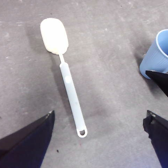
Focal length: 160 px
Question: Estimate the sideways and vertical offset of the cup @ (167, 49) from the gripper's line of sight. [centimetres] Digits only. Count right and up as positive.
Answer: [16.2, 1.6]

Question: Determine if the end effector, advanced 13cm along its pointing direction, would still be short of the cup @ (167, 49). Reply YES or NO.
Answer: YES

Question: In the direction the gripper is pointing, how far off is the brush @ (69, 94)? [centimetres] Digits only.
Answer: 18.7

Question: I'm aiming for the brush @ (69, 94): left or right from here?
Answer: left

